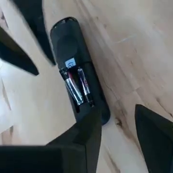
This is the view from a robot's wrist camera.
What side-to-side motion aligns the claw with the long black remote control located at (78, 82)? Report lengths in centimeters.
Left: 4.0 centimeters.
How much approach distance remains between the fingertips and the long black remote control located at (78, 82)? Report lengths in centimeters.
6.2 centimeters.
